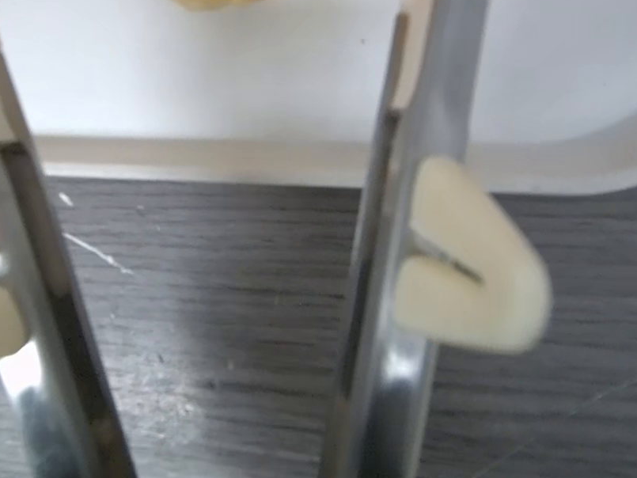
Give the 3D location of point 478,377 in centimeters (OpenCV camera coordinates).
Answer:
(3.4, 2.8, 13.1)

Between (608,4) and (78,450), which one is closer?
(78,450)

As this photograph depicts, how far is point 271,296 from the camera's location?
0.425ft

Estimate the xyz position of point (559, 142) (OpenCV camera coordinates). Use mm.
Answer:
(49, -20, 121)

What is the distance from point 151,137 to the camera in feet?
0.400

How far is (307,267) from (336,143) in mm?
28

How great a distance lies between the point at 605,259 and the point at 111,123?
0.114 metres

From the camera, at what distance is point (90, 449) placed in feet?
0.218

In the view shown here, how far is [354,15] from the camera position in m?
0.118

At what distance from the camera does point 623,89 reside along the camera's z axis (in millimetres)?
119

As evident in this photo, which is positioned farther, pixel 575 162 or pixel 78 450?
pixel 575 162

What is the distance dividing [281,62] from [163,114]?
31 millimetres

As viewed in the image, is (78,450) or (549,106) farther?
(549,106)

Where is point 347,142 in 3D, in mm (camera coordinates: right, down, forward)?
(6, -21, 121)

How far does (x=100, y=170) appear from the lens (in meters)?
0.114

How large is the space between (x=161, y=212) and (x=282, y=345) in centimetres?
4.2

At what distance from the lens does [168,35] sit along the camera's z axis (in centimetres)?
11.9

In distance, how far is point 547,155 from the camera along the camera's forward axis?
0.387 feet

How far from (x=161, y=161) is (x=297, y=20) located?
0.143 ft

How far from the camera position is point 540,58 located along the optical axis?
0.390 ft

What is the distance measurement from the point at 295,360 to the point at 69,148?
0.072 metres
